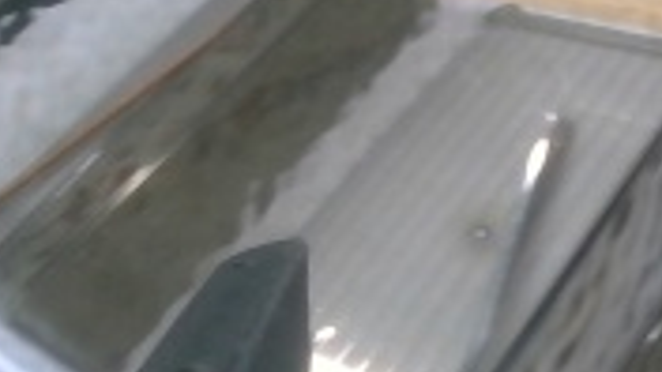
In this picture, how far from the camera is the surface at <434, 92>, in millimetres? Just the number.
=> 380
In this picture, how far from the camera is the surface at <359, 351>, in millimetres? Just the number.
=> 296
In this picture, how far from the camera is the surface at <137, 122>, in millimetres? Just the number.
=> 312
